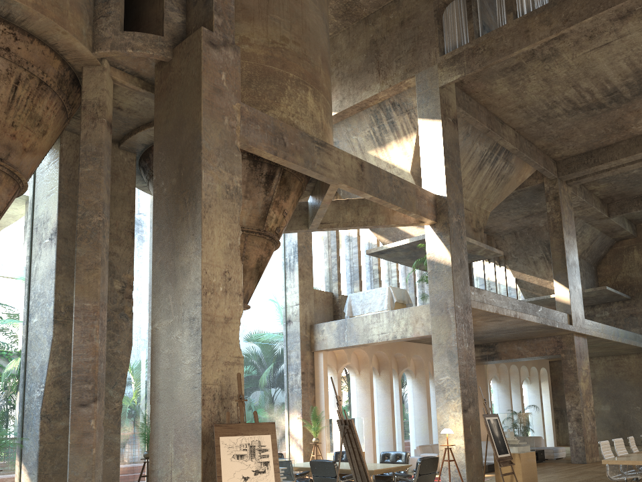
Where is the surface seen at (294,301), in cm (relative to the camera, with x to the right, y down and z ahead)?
(-70, 160, 1560)

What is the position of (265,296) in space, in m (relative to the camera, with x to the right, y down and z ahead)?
(-5.77, 5.77, 60.92)

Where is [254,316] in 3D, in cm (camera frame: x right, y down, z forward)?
(-672, 765, 5916)

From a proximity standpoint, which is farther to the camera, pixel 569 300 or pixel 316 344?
pixel 569 300

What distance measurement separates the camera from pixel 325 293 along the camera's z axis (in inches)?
648

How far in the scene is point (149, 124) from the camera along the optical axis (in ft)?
32.8

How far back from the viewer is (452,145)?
539 inches

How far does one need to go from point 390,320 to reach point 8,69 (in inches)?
363

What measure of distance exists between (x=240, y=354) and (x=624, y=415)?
22865 mm

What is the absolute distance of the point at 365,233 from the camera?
58366 mm

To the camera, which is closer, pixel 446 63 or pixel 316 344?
pixel 446 63

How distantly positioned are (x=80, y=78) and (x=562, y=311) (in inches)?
588

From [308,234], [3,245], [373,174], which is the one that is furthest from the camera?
[3,245]

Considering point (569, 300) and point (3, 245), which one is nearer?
point (569, 300)

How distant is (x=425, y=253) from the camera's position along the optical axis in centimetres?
1705

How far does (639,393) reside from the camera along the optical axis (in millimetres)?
24017

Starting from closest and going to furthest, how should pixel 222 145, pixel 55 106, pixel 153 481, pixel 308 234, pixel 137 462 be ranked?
1. pixel 153 481
2. pixel 222 145
3. pixel 55 106
4. pixel 308 234
5. pixel 137 462

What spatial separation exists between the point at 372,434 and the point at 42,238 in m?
10.2

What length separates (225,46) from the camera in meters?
8.09

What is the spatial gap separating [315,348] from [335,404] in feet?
6.11

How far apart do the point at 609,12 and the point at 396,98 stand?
485 centimetres

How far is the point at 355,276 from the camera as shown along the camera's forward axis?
57.6 feet

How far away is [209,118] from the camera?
757 cm
